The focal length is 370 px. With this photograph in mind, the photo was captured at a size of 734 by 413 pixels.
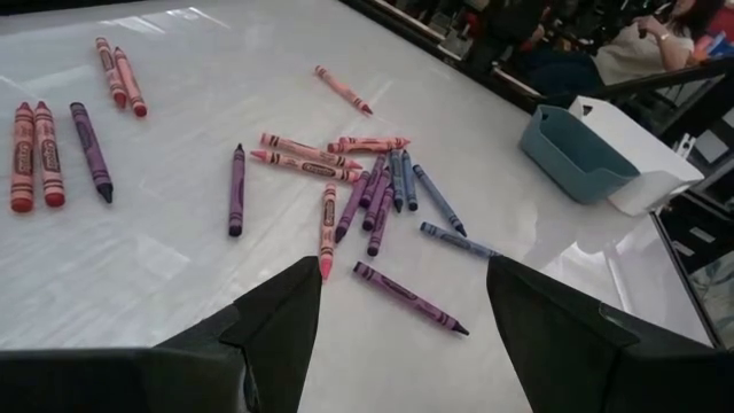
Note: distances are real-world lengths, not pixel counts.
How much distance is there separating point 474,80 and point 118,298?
2.122 ft

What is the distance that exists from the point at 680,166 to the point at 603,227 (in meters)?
0.154

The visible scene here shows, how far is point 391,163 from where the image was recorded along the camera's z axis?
0.339 meters

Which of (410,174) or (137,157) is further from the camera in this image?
(410,174)

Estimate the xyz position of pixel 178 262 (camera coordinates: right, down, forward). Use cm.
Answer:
(-9.9, 2.8, 19.2)

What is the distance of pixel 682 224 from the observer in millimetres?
699

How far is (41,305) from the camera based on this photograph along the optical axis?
15.2 cm

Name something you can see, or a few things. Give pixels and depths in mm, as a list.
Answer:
- table [400,310]: 235 mm

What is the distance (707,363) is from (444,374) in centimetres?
18.9

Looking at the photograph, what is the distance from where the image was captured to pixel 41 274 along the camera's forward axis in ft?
0.525

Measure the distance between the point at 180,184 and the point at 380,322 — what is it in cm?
14.8

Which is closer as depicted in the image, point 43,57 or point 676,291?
point 43,57

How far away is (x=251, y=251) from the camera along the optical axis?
0.216 meters

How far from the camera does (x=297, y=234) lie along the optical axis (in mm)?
241

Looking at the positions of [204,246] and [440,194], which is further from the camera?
[440,194]

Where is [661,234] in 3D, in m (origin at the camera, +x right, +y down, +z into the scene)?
(0.442, 0.039, 0.556)

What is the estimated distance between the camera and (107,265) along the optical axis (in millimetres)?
175

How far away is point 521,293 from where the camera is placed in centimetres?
8.7
